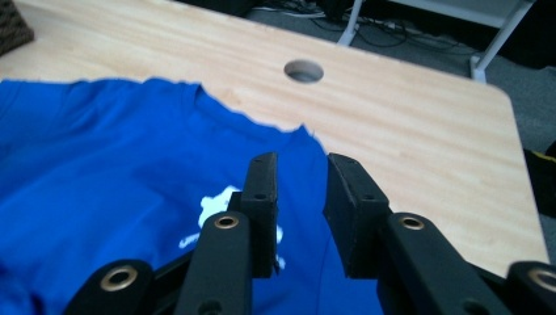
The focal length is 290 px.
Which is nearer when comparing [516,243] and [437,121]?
[516,243]

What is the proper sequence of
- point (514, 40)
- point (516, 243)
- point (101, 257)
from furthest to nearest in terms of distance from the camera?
point (514, 40)
point (516, 243)
point (101, 257)

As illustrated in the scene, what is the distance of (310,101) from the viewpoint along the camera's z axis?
12.47 inches

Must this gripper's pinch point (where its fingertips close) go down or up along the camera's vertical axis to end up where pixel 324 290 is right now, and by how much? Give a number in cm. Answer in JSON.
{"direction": "down", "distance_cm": 8.1}

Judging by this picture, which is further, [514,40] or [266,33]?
[514,40]

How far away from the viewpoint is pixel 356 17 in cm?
159.3

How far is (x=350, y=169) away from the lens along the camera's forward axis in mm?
89

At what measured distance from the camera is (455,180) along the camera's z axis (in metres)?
0.26

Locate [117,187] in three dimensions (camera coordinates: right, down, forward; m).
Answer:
(-0.129, 0.023, 0.228)

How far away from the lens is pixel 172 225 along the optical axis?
21.2 centimetres

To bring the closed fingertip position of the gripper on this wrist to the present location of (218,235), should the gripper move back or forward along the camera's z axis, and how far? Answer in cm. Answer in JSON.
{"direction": "back", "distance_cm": 4.8}

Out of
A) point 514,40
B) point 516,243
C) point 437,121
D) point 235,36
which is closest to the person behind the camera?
point 516,243

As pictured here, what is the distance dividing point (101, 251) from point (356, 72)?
324 millimetres

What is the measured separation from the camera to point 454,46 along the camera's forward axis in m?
1.68

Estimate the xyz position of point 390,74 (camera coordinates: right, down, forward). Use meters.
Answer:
(0.145, -0.108, 0.362)

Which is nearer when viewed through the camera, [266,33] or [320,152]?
[320,152]

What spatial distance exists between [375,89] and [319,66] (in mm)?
77

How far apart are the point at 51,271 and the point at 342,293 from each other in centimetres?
19.4

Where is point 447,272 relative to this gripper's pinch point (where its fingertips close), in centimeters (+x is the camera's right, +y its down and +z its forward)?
(2.3, 1.3, -5.9)

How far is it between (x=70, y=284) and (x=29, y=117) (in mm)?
181

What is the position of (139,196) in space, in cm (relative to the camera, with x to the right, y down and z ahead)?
(-10.8, 3.0, 22.4)

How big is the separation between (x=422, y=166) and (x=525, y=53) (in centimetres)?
188.3

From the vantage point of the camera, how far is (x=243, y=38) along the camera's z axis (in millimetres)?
389

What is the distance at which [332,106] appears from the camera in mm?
314

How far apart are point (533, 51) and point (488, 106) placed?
5.751 ft

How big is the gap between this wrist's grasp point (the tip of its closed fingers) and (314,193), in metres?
0.13

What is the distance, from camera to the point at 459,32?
1658 millimetres
